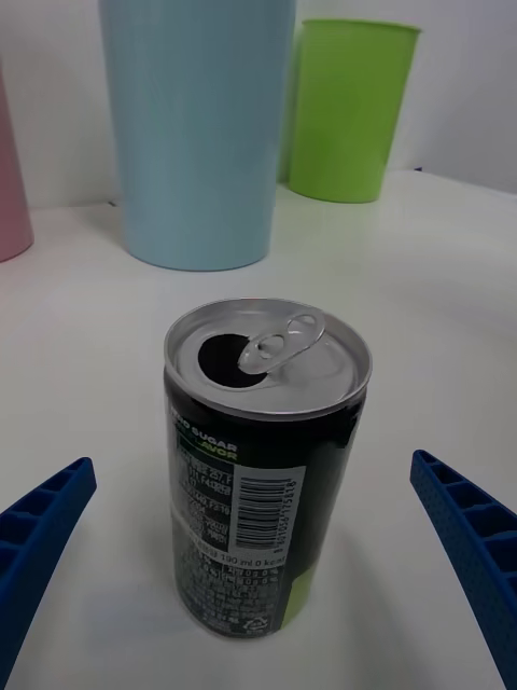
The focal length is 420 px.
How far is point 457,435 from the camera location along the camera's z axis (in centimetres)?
23.3

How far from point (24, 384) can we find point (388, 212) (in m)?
0.542

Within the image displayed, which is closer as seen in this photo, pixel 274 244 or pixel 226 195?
pixel 226 195

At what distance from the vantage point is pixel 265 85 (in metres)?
0.332

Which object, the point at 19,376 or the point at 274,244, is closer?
the point at 19,376

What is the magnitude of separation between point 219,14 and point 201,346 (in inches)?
11.40

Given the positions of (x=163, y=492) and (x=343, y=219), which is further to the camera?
(x=343, y=219)

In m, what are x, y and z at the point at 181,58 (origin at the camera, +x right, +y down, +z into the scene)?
(-0.054, -0.207, 0.301)

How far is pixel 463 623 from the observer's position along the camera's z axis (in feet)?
0.495

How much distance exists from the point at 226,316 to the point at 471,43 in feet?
3.388

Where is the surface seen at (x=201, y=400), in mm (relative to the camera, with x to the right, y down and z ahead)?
(-12, 12, 92)

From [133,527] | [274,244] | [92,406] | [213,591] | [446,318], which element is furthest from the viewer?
[274,244]

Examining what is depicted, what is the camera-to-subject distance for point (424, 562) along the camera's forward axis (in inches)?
6.67

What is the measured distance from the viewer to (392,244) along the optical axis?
50.4 cm

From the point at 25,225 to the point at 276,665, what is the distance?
16.40 inches

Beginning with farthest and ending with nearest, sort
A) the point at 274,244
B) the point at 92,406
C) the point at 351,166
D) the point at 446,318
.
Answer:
the point at 351,166 > the point at 274,244 > the point at 446,318 > the point at 92,406

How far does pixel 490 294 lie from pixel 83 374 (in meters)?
0.362

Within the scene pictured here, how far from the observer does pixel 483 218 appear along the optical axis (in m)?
0.633

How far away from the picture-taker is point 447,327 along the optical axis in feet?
1.109

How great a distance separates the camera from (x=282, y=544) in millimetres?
113

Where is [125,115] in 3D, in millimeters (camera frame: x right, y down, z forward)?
(-106, -186, 338)

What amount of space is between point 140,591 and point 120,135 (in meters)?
0.344

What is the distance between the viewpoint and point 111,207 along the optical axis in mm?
549
